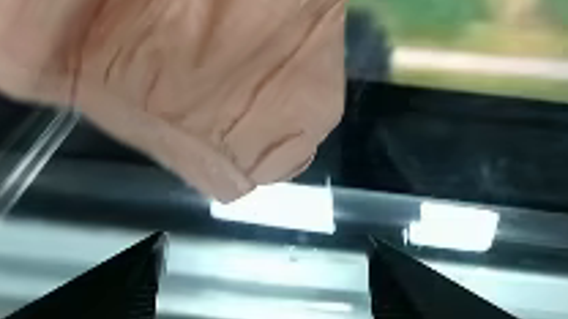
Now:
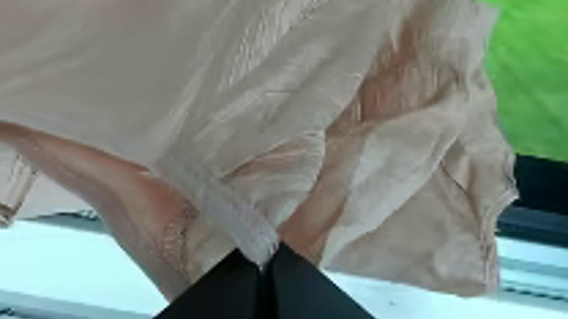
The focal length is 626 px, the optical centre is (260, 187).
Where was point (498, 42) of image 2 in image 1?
out of view
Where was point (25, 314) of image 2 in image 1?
out of view
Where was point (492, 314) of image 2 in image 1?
out of view
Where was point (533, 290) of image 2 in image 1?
out of view
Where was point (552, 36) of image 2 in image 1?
out of view
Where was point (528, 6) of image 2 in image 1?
out of view
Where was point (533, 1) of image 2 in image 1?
out of view
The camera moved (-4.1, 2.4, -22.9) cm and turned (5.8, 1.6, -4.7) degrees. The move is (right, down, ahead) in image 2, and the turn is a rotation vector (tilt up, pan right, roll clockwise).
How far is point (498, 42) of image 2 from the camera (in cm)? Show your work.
Match in image 1: out of view, so can't triangulate
Depth ≈ 37.3 cm
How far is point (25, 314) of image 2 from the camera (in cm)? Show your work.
Match in image 1: out of view, so can't triangulate
Depth ≈ 47.0 cm
